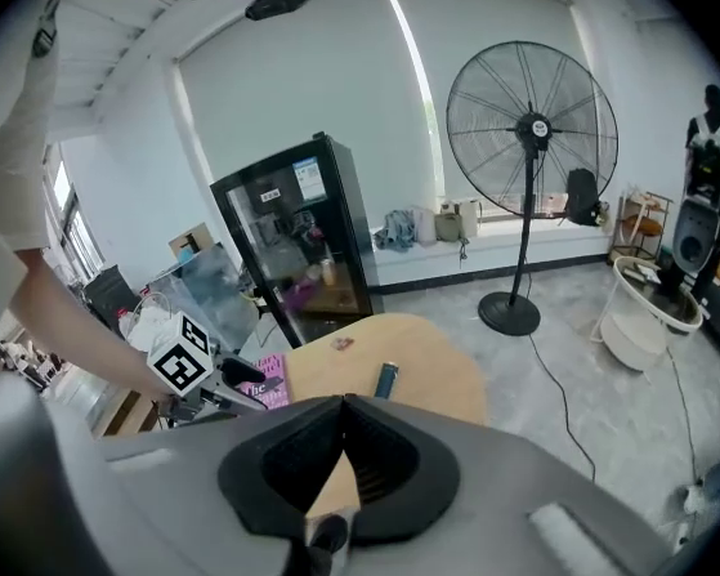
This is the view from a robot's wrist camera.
Question: Give me the depth of pixel (470,299).
Answer: 133.1 centimeters

Question: Distance from camera to pixel (183,222): does it exceed 60 centimeters? Return a boolean.
Answer: True

Question: Quick one: depth of pixel (285,326)?
Answer: 76.8 centimeters

Question: What's the distance from my viewpoint to pixel (399,191)?
Answer: 137.5 centimeters

Question: how far is pixel (506,334) from pixel (183,222) in real life
Answer: 254.3 centimeters

Question: what depth is pixel (191,282) at
Answer: 102.8 centimeters

